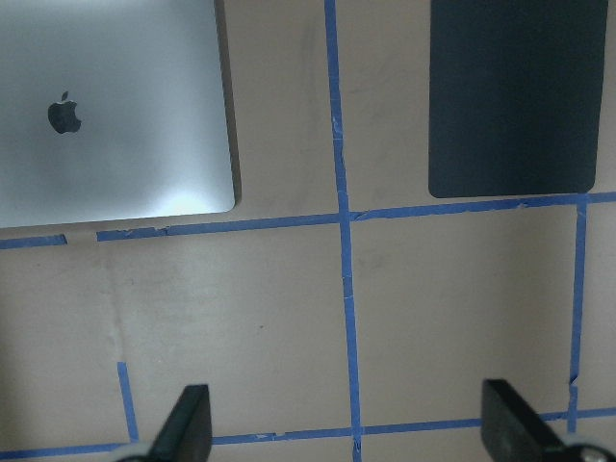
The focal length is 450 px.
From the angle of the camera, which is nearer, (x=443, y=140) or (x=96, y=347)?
(x=443, y=140)

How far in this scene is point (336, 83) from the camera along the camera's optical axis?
0.424 meters

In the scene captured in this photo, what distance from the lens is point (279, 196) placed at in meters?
0.445

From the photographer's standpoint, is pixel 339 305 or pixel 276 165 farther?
pixel 339 305

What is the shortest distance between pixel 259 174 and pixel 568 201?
30.9 cm

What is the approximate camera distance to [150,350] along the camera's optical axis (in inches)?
18.81

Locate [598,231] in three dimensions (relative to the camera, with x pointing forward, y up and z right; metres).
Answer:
(0.452, 0.000, 0.292)

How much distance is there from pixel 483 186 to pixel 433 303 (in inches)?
5.11

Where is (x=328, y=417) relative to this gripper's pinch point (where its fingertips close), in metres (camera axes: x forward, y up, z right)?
(0.333, -0.148, 0.009)

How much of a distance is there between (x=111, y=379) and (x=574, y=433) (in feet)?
1.691

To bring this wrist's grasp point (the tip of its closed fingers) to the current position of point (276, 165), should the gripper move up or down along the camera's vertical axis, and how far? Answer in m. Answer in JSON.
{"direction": "up", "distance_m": 0.122}

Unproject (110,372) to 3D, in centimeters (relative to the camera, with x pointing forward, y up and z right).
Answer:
(48.3, -15.3, -21.6)

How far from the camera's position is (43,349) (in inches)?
18.80

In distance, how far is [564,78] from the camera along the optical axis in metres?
0.422

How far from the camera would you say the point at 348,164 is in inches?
17.27

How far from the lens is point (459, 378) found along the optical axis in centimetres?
48.4

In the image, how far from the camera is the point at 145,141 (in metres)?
0.428

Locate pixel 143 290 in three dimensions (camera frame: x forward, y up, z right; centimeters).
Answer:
(46.5, -6.1, -17.2)

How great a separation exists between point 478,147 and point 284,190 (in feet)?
0.636

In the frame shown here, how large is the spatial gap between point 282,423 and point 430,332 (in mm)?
191

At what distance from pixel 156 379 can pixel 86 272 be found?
13.6 cm

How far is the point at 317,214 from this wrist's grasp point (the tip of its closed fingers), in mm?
298

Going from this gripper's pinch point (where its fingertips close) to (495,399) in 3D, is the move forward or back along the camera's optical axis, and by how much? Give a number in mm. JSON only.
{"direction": "back", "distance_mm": 26}

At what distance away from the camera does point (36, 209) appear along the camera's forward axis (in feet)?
1.445

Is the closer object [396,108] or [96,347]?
[396,108]
